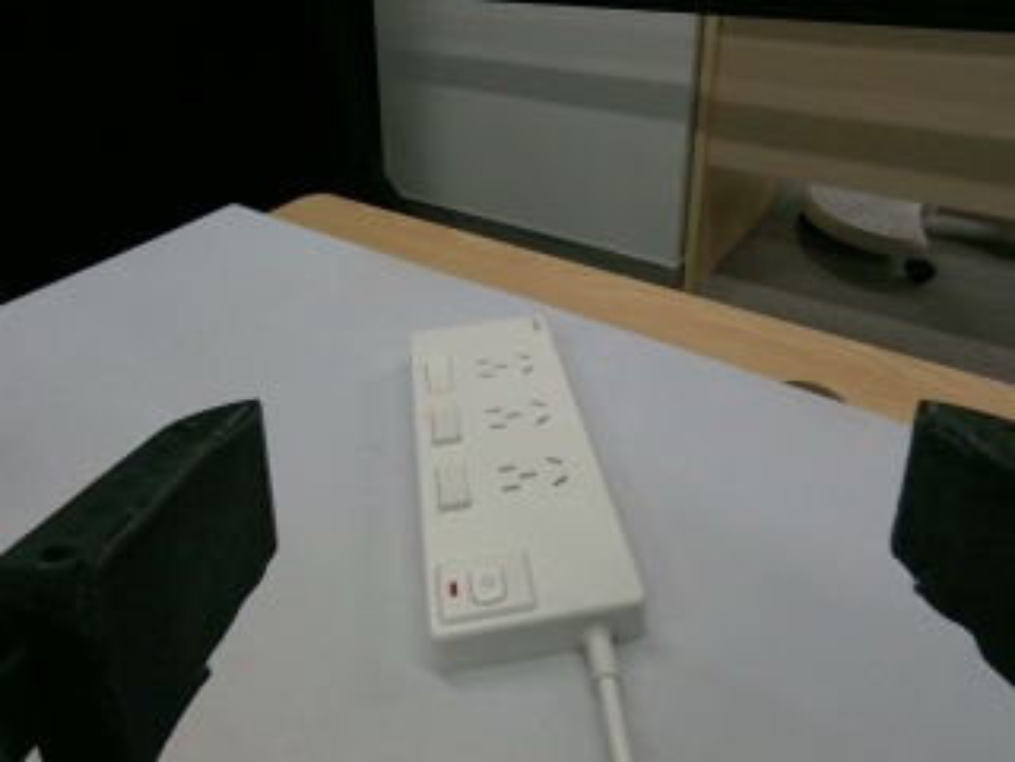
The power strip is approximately 8.3 cm in width.
